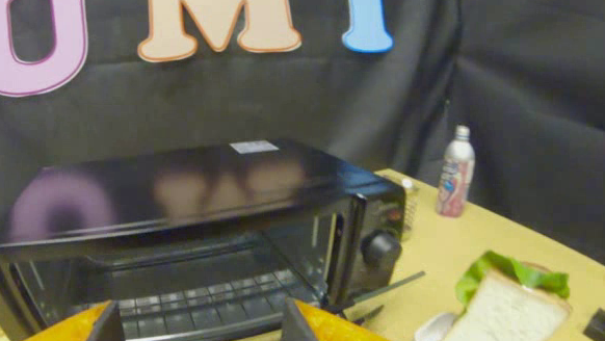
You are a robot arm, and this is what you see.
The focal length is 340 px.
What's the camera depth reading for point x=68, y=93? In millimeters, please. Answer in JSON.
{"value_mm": 546}

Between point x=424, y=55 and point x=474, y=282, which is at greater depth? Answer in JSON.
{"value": "point x=424, y=55"}

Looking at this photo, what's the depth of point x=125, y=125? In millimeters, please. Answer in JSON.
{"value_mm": 621}

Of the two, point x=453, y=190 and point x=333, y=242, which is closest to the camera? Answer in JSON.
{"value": "point x=333, y=242"}

